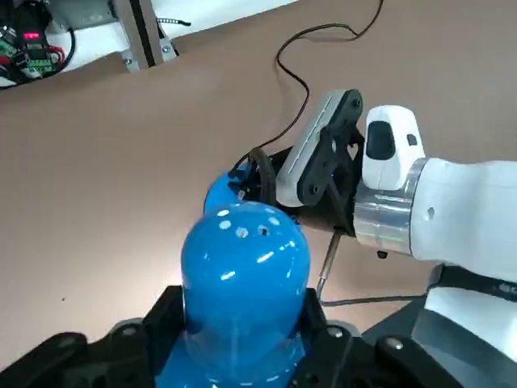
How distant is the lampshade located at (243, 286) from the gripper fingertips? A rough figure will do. 4 cm away.
